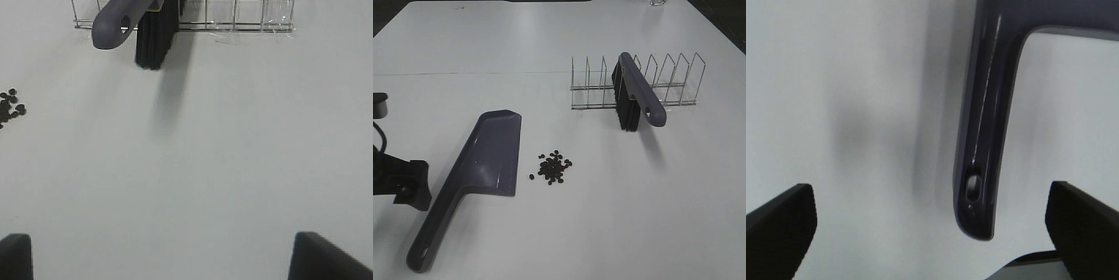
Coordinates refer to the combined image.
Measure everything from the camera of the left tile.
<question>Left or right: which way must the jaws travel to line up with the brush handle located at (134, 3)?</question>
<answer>Left</answer>
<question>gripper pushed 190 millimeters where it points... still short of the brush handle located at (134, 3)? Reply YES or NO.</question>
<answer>YES</answer>
